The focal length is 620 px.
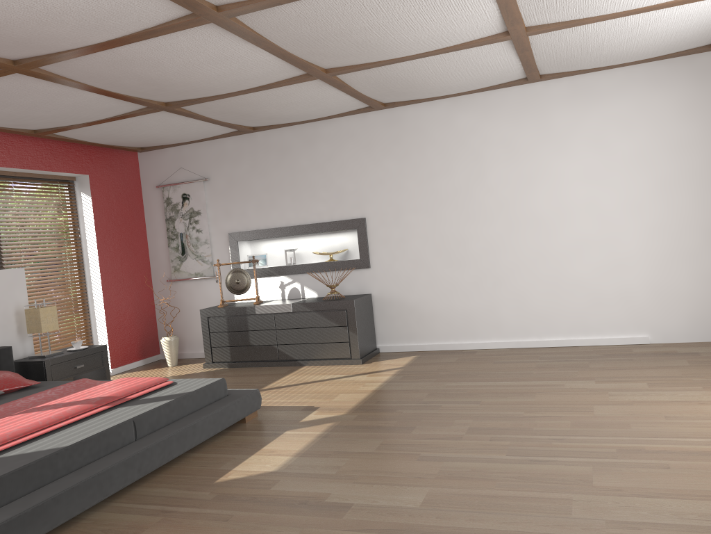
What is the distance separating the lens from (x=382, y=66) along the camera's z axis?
4.42 metres

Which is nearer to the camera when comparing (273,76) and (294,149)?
(273,76)

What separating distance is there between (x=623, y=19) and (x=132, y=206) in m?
5.29

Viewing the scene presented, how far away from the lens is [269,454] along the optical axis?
3455 mm

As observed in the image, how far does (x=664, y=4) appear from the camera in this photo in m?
3.67

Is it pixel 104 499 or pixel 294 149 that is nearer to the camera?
pixel 104 499

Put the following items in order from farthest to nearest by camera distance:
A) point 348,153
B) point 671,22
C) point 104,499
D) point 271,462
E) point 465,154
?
point 348,153 > point 465,154 > point 671,22 > point 271,462 > point 104,499

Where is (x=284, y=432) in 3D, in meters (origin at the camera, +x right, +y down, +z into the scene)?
(-0.44, 1.03, 3.83)

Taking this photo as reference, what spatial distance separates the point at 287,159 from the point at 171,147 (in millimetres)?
1324

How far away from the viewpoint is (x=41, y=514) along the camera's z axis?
2.56 metres

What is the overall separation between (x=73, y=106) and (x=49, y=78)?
622 mm

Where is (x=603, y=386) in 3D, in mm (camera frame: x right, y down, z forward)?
(1673, 807, 4150)

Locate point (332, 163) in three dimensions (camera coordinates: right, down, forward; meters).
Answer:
(-0.23, -1.06, 6.29)

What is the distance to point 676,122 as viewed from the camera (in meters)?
5.19

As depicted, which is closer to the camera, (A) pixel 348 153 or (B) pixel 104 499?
(B) pixel 104 499

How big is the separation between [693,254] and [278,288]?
156 inches

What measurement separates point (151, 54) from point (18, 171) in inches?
114

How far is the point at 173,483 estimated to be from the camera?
3151mm

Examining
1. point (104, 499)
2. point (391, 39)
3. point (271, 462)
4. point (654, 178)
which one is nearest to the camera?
point (104, 499)

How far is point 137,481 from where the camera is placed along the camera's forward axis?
3.23 meters

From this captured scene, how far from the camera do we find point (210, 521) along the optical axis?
2652 millimetres

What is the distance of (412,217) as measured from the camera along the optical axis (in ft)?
19.8

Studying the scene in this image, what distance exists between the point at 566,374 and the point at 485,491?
7.12 feet
